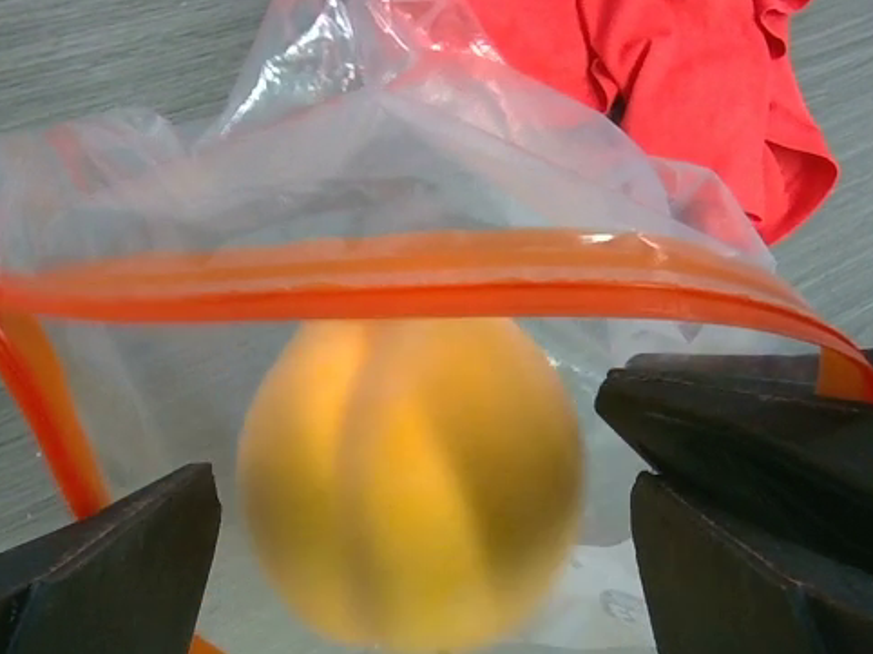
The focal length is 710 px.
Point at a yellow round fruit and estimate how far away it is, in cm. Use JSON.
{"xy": [410, 450], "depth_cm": 13.4}
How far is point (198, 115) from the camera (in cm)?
26.6
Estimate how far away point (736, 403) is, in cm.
12.4
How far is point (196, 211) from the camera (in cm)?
25.5
